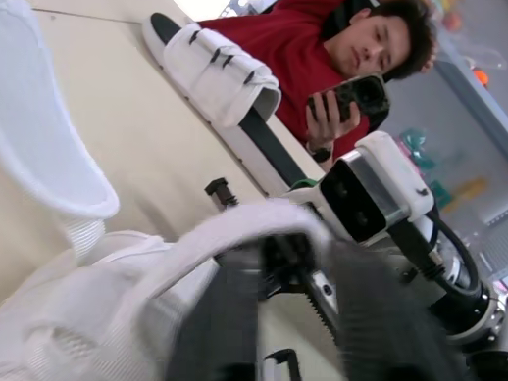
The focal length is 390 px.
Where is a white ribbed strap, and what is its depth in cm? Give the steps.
Pixel: (226, 82)
Opposite edges: (194, 103), (245, 53)
Apparent size = √((245 − 194)² + (103 − 53)²) = 71 px
Physical size ≈ 7.3 cm
Distance = focal length × physical size ÷ apparent size = 390 × 7.3 ÷ 71 = 40.1 cm
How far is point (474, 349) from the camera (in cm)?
31.6
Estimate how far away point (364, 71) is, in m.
1.015
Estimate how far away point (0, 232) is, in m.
0.153
